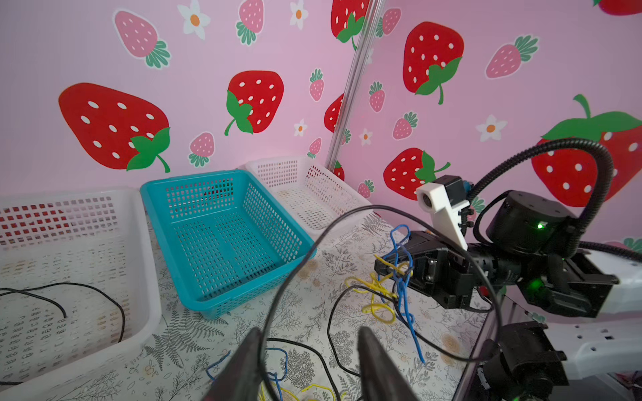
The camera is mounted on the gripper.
1. Would the surface at <483, 102> be farther from the viewpoint than the surface at <460, 250>?
yes
2. Checking: how far is the surface at <321, 363> from my camera right now? (in millimetres) No need to be exact. Leave out the unit.
407
3. Can you estimate how far the surface at <511, 117> is from the surface at <483, 102>? (in millimetres) No need to be exact. Leave out the unit.
73
4. Farther one, the surface at <63, 117> or the surface at <358, 153>?
surface at <358, 153>
5. depth of the surface at <511, 117>
(in millimetres) No need to be exact. Leave out the unit.
558
6. How far is the surface at <358, 153> away from the surface at <485, 80>? (in millimetres) No need to be exact. Leave out the unit.
436
7. What is the direct line distance between the surface at <460, 250> and the surface at <63, 117>? (in millimetres) No need to be exact. Leave out the unit.
702
